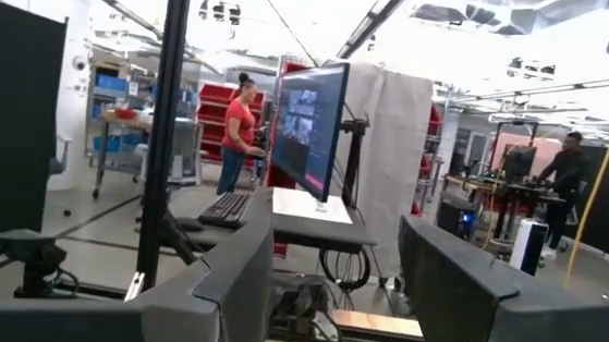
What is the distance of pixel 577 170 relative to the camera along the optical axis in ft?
14.699

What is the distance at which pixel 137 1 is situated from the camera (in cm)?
438.2

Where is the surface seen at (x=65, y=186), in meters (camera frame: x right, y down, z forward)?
(-2.658, 0.176, 3.877)

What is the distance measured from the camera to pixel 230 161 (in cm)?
378.5

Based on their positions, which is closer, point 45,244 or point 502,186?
point 45,244

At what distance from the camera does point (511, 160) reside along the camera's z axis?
421.2 centimetres

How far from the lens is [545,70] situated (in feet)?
15.935

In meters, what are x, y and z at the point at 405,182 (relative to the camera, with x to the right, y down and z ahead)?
(0.694, 0.079, 2.440)

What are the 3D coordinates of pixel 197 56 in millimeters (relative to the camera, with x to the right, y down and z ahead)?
(-1560, -1676, 5131)

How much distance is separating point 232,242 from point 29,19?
9.857ft

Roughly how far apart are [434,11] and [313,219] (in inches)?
132.00

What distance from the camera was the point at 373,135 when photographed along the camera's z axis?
93.92 inches

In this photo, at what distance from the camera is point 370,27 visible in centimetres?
337.2

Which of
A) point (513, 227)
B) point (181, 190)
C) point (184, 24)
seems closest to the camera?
point (184, 24)

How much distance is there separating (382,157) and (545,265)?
10.569 feet

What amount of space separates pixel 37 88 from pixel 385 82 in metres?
2.424

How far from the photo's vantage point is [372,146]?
2397 millimetres

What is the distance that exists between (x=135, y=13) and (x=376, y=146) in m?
3.879

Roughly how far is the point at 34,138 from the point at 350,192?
2387 mm

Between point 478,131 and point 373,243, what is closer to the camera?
point 373,243

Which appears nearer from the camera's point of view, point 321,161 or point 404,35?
point 321,161

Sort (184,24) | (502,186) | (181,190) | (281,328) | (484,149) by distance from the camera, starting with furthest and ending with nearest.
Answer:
(484,149), (502,186), (181,190), (281,328), (184,24)

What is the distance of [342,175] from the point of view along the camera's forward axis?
5.484ft
